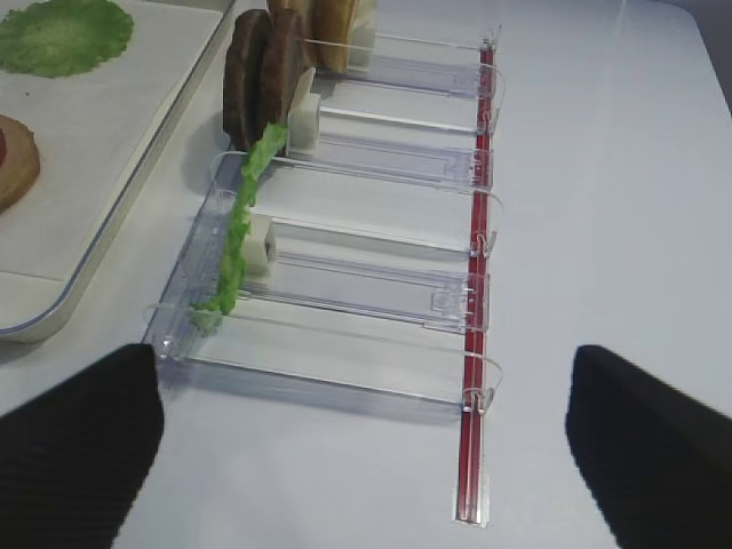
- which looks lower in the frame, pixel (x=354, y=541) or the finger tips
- In the frame, pixel (x=354, y=541) appears lower than the finger tips.
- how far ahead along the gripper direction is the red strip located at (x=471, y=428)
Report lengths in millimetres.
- Still 134 mm.
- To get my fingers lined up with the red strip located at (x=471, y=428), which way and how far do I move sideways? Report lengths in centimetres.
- Should be 5.5 cm to the right.
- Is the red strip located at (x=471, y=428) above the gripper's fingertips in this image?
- No.
